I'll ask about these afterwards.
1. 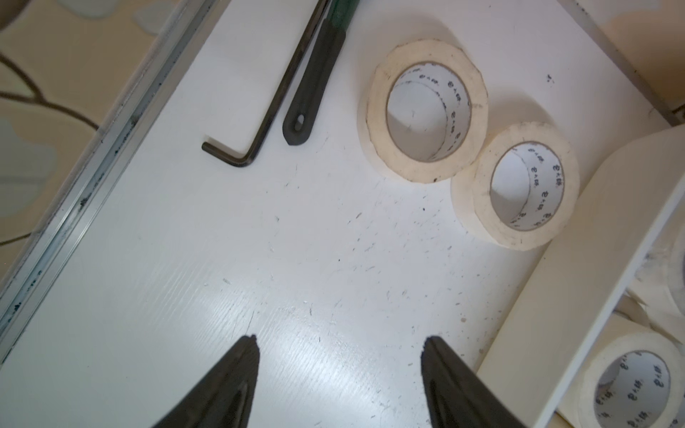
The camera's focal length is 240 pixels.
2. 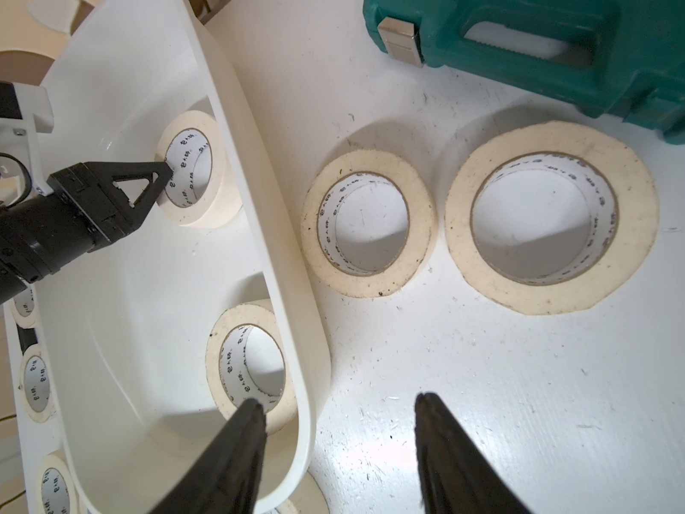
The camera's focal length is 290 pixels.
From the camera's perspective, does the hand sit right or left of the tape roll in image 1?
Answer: Left.
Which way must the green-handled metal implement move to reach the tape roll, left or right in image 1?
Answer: Right.
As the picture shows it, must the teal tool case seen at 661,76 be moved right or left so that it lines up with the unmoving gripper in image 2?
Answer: Left.
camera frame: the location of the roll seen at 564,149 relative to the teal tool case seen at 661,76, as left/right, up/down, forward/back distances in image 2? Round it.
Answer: Left by 3 centimetres, down by 3 centimetres, forward by 3 centimetres.
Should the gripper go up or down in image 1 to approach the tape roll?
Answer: Up.
